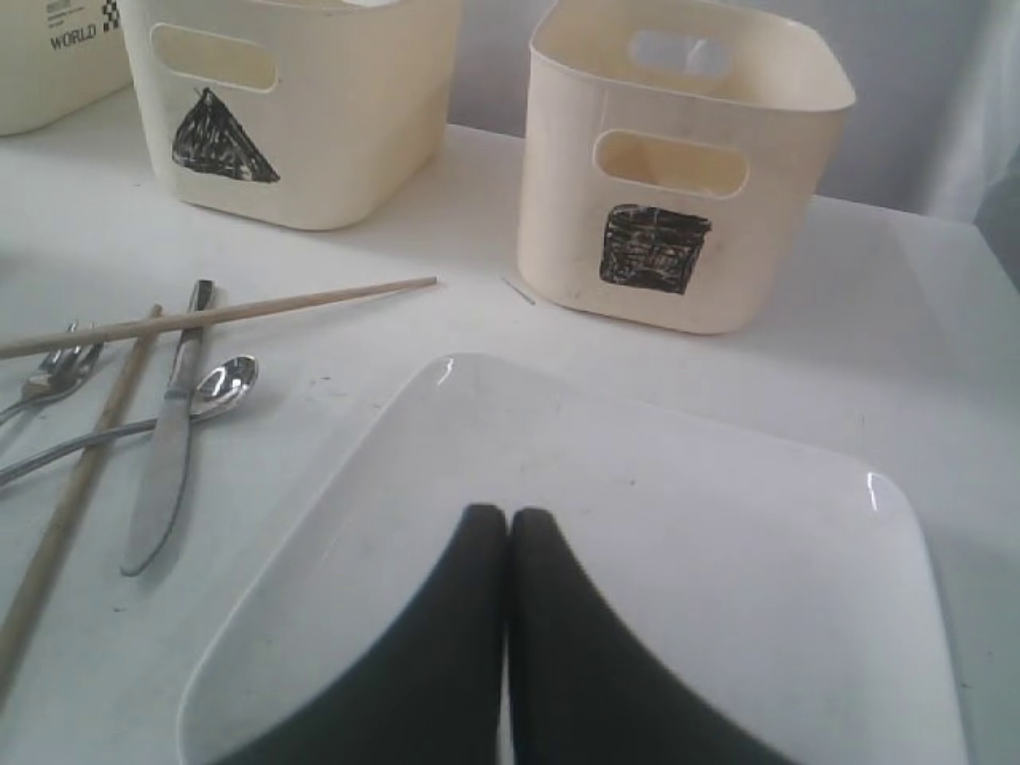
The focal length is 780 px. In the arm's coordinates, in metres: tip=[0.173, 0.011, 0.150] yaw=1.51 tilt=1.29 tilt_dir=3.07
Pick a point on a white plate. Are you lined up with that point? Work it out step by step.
White plate: pixel (719, 526)
Going straight down, the gripper lands: below the image
Offset right in the image ~ 0.108 m
Offset up in the image ~ 0.158 m
Image right, in the arm's axes = (cos(yaw), sin(yaw)) = (cos(1.51), sin(1.51)) = (0.061, 0.998)
Image up, in the arm's axes = (-sin(yaw), cos(yaw)) = (-0.998, 0.061)
Move = offset right * image right + offset up * image up = 0.108 * (0.061, 0.998) + 0.158 * (-0.998, 0.061) = (-0.151, 0.117) m
Target = tip + move = (0.173, 0.011) + (-0.151, 0.117) = (0.022, 0.128) m
Length of the move = sqrt((-0.151)**2 + 0.117**2) = 0.191 m
Lined up (within 0.02 m)? 0.191 >= 0.02, so no
